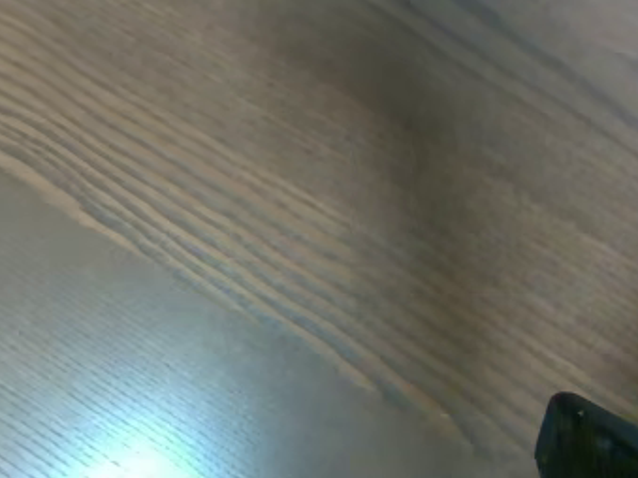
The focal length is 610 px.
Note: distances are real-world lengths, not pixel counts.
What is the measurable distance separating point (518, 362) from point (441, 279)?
0.06 metres

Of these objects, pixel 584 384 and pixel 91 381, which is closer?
pixel 91 381

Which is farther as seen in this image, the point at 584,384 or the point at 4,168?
the point at 584,384

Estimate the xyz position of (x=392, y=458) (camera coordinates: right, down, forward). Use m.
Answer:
(0.040, 0.123, 0.357)

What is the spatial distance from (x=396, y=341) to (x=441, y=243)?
2.45 inches

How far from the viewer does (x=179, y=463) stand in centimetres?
34.2

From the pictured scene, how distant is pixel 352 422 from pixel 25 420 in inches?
7.33

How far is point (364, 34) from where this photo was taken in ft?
1.21

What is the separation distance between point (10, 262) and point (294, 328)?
170mm

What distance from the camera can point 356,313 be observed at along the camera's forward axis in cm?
35.9

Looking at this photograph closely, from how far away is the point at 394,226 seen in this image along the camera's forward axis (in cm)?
36.5

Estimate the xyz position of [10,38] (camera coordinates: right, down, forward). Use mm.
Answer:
(-187, -122, 343)

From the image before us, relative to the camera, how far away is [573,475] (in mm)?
95

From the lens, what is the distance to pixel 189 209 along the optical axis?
0.35 m

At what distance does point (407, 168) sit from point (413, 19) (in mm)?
91

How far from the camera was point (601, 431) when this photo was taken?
0.289ft

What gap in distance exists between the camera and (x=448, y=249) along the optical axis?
369 millimetres

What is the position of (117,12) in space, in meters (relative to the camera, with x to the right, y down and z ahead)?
(-0.122, -0.138, 0.352)

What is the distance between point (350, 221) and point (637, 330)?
17.5cm

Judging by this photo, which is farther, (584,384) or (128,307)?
(584,384)

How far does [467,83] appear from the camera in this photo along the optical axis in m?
0.38
